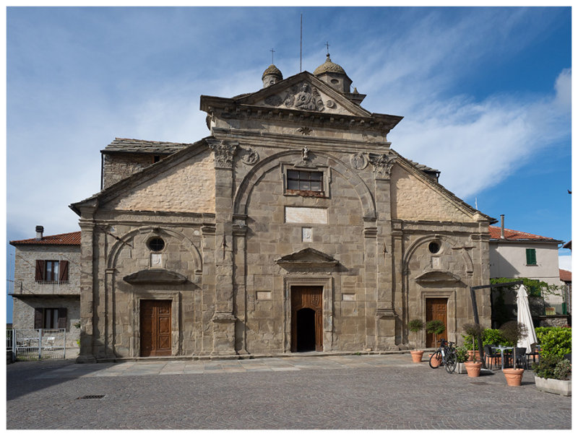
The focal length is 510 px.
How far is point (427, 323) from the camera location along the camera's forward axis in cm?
2136

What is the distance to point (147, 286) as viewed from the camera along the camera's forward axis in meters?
19.6

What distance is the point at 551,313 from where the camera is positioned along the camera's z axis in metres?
28.8

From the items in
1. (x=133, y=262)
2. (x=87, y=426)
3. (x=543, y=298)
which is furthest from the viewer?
(x=543, y=298)

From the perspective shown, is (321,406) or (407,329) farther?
(407,329)

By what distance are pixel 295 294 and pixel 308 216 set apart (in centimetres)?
329

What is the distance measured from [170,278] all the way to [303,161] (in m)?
7.37

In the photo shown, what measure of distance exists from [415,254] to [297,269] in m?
5.39

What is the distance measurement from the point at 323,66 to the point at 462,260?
55.3 feet

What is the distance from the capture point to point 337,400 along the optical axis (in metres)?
11.6

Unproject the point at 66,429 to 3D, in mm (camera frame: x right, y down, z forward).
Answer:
(-3950, 3745, 9078)

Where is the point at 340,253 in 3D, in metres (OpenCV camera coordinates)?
(2.18, 1.51, 21.58)

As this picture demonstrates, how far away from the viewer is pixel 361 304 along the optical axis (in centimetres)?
2150

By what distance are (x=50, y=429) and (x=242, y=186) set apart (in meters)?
13.1

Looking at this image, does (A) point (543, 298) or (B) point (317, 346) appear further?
(A) point (543, 298)

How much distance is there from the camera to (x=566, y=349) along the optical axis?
15141 millimetres

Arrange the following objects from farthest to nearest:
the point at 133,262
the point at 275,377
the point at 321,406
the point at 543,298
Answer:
the point at 543,298, the point at 133,262, the point at 275,377, the point at 321,406

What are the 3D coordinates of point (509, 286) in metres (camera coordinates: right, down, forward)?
(11.24, 3.52, 26.17)

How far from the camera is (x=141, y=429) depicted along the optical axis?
8.95m

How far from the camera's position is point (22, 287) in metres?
30.0

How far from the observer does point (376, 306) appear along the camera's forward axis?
70.7 ft

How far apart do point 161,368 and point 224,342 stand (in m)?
3.04

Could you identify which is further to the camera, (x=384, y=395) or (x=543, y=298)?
(x=543, y=298)
